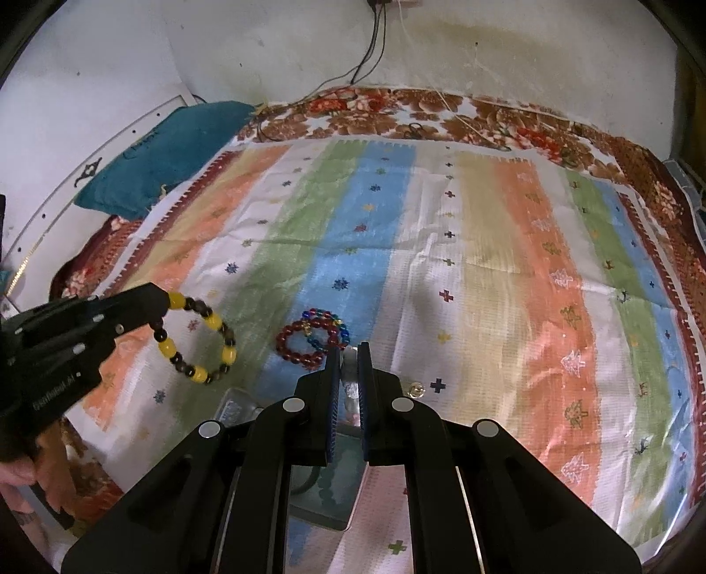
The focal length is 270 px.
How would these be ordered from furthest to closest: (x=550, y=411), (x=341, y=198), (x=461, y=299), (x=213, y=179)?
1. (x=213, y=179)
2. (x=341, y=198)
3. (x=461, y=299)
4. (x=550, y=411)

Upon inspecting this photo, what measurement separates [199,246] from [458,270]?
45.2 centimetres

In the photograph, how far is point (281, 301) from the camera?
363 mm

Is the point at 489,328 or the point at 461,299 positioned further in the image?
the point at 461,299

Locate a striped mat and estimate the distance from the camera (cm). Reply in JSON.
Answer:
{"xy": [486, 247], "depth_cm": 36.8}

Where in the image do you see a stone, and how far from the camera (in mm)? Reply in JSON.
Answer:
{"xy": [416, 390], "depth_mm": 265}

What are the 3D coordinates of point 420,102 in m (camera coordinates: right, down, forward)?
(0.218, -0.592, 0.698)

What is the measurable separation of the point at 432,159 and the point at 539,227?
0.280 meters

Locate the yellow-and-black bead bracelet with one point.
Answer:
(197,338)

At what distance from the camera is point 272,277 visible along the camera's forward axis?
1.288 ft

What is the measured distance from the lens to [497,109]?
0.612m

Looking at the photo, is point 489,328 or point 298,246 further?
point 298,246

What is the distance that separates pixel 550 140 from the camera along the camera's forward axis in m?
0.541

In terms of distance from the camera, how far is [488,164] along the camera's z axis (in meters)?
0.524

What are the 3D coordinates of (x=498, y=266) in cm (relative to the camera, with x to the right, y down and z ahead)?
(20.7, -3.2, 34.5)

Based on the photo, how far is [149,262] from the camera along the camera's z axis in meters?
0.460

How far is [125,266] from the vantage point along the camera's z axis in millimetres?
469

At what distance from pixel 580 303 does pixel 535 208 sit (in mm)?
224

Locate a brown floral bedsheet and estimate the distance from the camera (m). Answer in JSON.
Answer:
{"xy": [397, 113], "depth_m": 0.704}

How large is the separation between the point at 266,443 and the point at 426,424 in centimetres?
4.4

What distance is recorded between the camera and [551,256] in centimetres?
34.9
